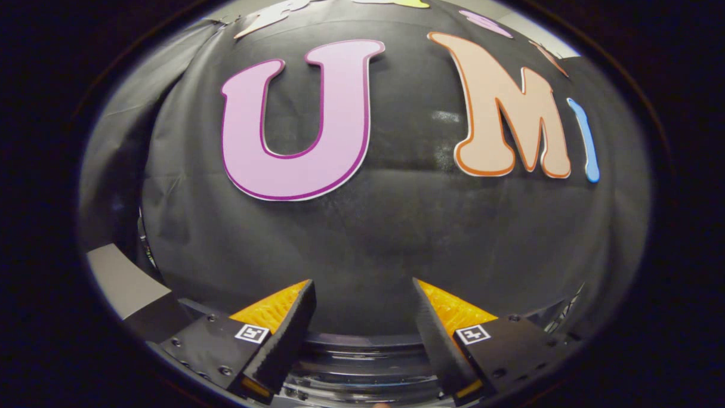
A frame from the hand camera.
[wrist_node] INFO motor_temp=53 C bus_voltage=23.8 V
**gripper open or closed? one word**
Open

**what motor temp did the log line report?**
The log line reported a motor temp of 53 C.

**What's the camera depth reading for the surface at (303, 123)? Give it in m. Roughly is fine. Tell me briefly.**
Around 0.26 meters.

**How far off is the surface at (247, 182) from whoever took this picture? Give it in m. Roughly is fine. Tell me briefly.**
About 0.29 meters from the camera.

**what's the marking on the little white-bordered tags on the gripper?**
black and white square fiducial-style pattern

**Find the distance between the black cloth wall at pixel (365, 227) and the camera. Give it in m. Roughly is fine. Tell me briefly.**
Estimated at 0.28 meters.

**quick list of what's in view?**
Colorful cutout letters including a U and an M on black cloth, plus two gripper fingers with orange parts and square marker tags.

